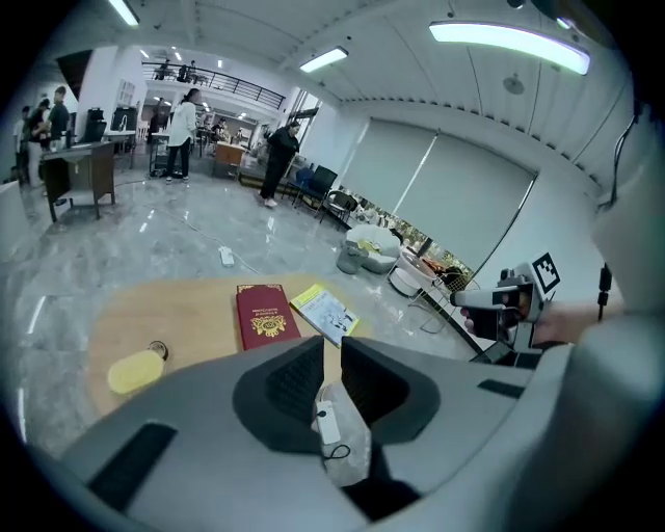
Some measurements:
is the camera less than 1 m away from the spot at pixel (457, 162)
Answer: no
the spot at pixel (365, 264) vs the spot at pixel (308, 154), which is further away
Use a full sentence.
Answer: Between the spot at pixel (365, 264) and the spot at pixel (308, 154), the more distant from the lens is the spot at pixel (308, 154).
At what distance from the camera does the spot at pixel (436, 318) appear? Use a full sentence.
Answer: The z-distance from the camera to the spot at pixel (436, 318) is 1.87 m.
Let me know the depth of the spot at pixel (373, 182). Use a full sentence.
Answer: Seen from the camera, the spot at pixel (373, 182) lies at a depth of 2.94 m.
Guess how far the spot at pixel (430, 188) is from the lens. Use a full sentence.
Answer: The spot at pixel (430, 188) is at a depth of 2.20 m.
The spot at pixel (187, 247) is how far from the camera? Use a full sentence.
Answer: In this image, the depth of the spot at pixel (187, 247) is roughly 1.07 m.
